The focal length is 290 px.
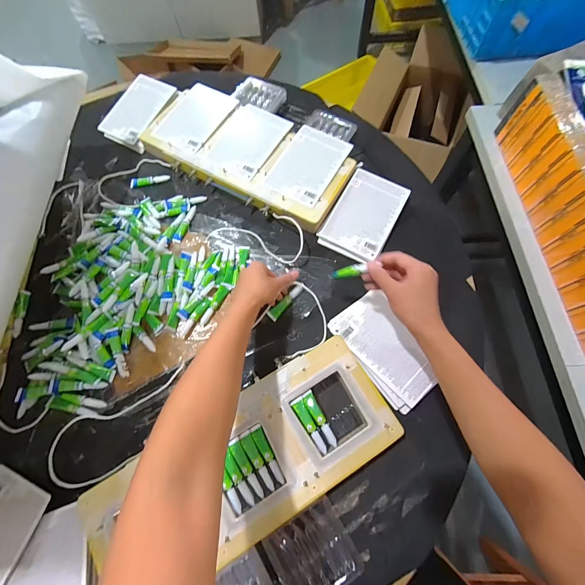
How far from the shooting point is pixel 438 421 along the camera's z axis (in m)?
0.441

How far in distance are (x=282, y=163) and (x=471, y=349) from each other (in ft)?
1.650

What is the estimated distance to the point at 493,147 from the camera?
0.615 metres

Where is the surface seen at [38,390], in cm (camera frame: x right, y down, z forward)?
(-40.5, 15.6, 45.8)

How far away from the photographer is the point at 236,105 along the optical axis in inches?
24.40

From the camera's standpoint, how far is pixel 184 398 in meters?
0.267

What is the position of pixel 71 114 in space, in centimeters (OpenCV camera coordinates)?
(-38.5, -31.0, 50.0)

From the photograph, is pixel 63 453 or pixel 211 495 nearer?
pixel 211 495

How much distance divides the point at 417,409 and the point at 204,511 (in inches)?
13.60

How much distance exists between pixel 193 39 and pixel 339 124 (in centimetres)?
189.4

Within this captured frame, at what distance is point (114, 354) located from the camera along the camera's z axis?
0.466 meters

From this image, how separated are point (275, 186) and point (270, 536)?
0.556 m

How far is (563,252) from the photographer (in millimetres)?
480

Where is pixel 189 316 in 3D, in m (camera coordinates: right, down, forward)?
(-0.175, 0.040, 0.487)

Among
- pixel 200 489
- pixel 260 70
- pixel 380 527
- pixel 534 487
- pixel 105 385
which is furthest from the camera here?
pixel 260 70

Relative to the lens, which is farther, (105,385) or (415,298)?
(105,385)

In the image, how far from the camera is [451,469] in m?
0.416

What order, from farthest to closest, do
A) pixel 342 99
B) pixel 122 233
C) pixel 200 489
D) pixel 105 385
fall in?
pixel 342 99
pixel 122 233
pixel 105 385
pixel 200 489

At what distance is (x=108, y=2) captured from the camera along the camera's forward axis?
1750mm

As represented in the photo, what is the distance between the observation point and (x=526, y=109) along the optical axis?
21.03 inches

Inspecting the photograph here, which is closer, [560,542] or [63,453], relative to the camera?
[560,542]

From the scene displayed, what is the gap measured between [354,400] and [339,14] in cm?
268.2

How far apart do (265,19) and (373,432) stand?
267.6cm
